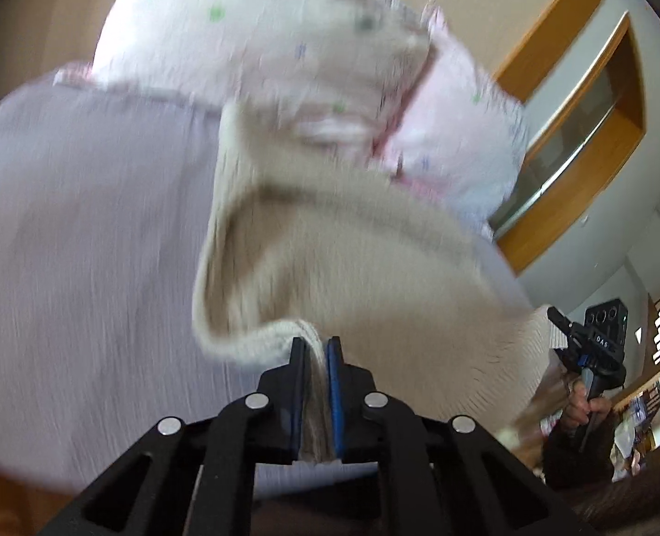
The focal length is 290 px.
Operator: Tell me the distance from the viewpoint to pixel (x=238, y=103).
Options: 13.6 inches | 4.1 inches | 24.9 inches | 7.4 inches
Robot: 13.6 inches
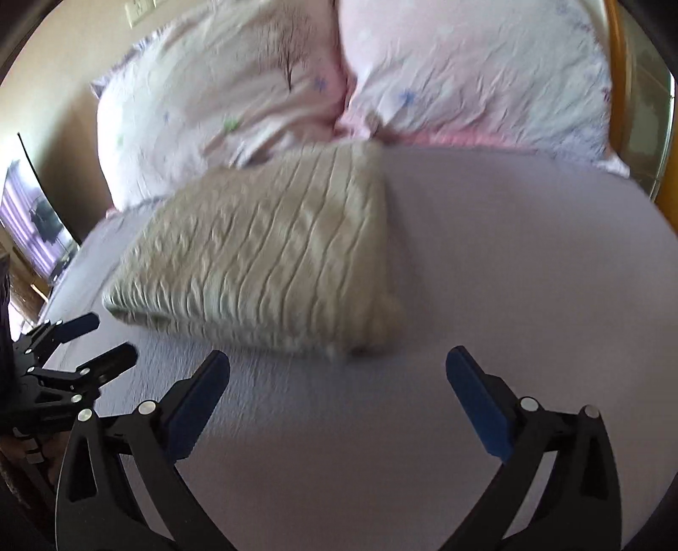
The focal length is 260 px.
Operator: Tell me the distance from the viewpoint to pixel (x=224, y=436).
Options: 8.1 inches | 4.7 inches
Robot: 4.7 inches
